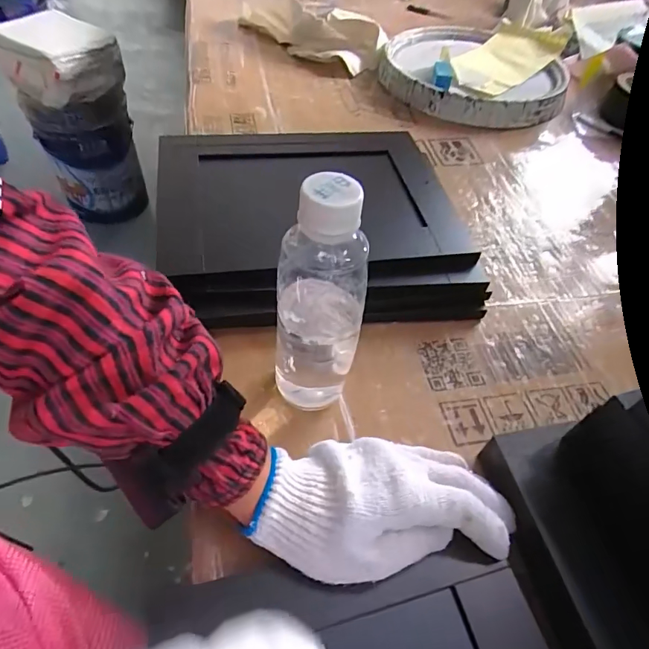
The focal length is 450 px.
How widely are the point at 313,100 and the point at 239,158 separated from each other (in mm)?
245

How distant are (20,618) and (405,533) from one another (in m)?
0.252

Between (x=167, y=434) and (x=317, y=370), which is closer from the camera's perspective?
(x=167, y=434)

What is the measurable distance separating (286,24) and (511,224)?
1.748 ft

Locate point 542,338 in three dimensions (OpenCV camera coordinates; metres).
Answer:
(0.202, 0.013, 0.416)

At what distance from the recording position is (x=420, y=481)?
0.891 feet

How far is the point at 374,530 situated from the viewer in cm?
25.3

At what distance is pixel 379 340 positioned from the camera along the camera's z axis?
1.307 feet

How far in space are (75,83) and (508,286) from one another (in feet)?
4.071

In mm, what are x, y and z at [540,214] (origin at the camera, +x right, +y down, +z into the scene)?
(248, -126, 516)

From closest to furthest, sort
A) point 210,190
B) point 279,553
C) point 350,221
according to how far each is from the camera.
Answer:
point 350,221, point 279,553, point 210,190

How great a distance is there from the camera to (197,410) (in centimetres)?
25.2

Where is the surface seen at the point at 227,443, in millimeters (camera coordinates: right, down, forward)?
(-55, 67, 255)

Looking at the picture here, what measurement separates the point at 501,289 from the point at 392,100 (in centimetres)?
37.1

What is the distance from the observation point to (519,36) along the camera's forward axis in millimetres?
716

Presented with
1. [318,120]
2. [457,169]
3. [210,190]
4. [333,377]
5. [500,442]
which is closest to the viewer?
[500,442]

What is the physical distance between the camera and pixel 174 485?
10.26 inches

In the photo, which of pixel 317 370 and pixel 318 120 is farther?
pixel 318 120

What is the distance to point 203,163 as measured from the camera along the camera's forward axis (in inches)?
18.66

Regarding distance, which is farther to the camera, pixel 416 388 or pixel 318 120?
pixel 318 120

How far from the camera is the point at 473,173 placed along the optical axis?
56.5 cm

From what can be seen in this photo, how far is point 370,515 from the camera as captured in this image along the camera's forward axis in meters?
0.251

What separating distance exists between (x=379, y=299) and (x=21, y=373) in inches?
10.32
